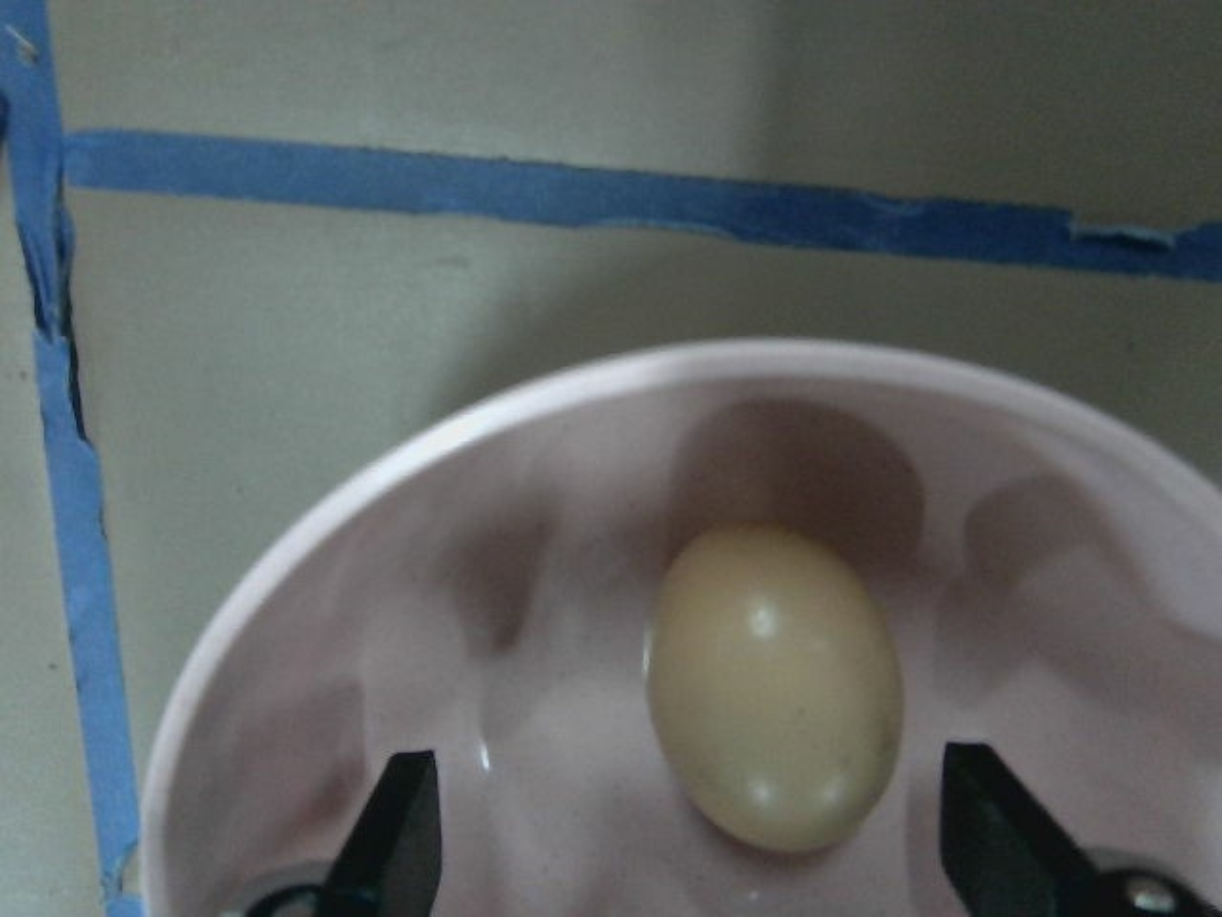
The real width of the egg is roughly 42 millimeters.
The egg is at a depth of 139 millimeters.
